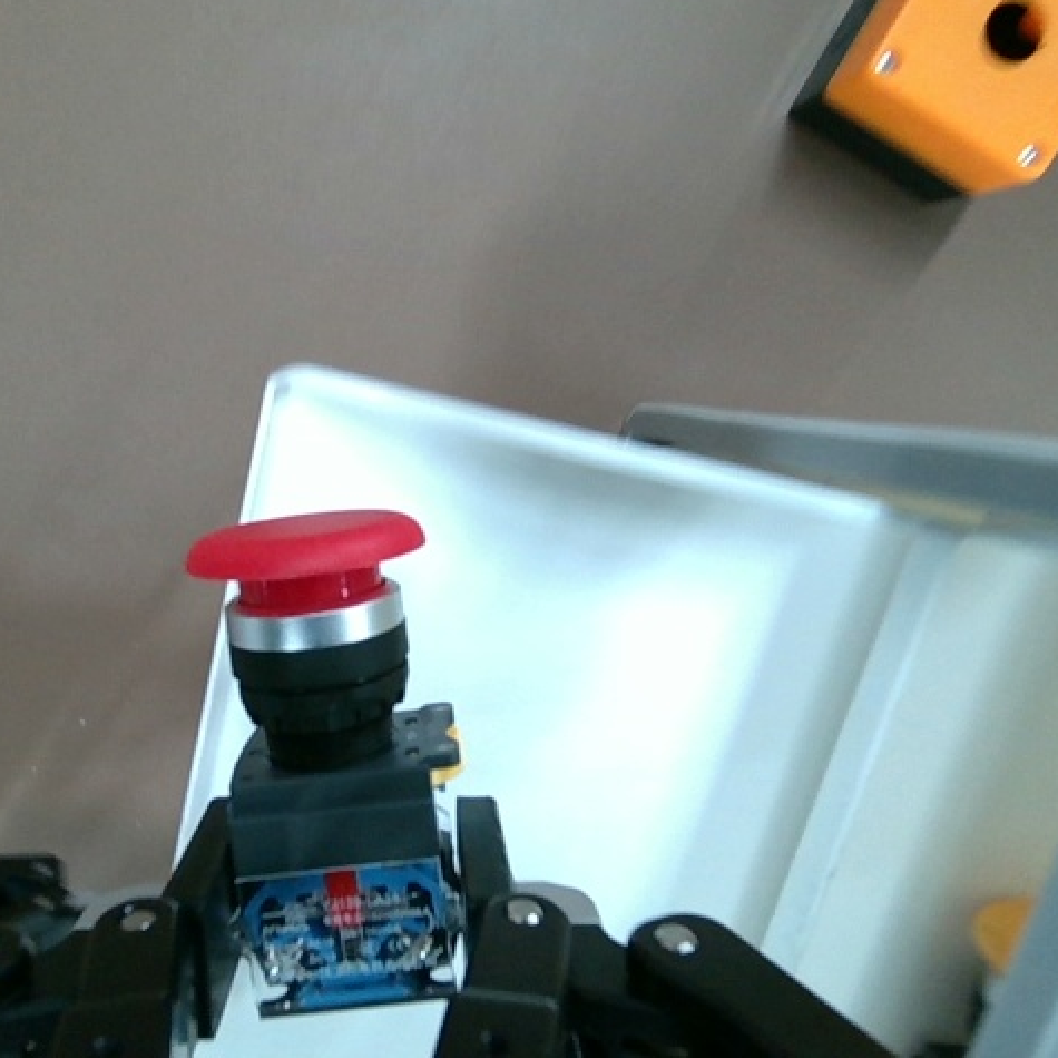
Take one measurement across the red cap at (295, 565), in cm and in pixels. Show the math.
True span ≈ 3.5 cm
Edges: (200, 577), (410, 551)
Apparent span = √((410 − 200)² + (577 − 551)²) = 212 px
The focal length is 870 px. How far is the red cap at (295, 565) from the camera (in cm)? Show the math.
Depth = focal length × true span / apparent span = 870 × 3.5 / 212 = 14.4 cm
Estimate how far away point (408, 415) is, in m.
0.228
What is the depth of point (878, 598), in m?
0.194
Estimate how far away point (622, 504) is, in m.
0.228
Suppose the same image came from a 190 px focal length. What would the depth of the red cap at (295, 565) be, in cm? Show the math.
Depth = focal length × true span / apparent span = 190 × 3.5 / 212 = 3.1 cm
